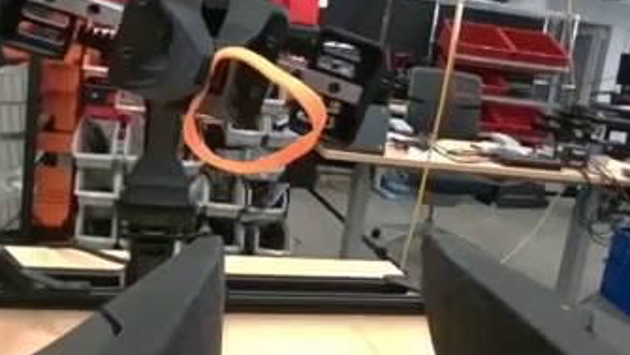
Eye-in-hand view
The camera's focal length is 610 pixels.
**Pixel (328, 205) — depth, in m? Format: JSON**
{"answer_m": 3.92}

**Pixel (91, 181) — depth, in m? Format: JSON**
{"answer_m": 2.22}

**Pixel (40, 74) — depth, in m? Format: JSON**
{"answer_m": 2.39}

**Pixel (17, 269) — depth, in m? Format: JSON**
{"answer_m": 0.63}

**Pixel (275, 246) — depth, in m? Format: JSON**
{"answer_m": 2.49}

